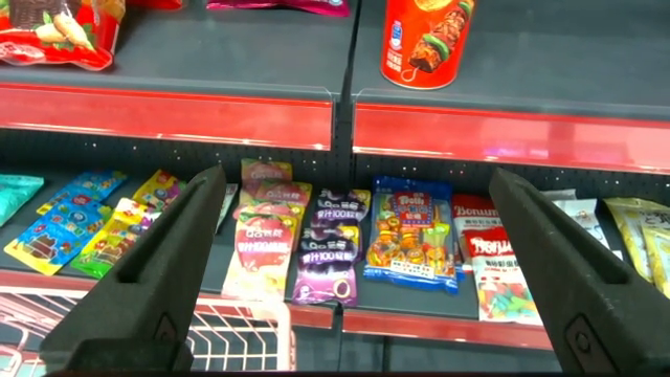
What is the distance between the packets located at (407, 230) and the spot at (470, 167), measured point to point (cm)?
21.3 cm.
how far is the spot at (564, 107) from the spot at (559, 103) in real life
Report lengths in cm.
0.6 cm.
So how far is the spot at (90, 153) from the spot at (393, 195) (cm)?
72.3 cm.
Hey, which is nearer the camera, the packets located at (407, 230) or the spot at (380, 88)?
The spot at (380, 88).
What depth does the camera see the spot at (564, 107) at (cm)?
26.4 cm.
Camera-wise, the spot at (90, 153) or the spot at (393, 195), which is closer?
The spot at (393, 195).
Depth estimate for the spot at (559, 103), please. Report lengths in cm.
26.8 cm.
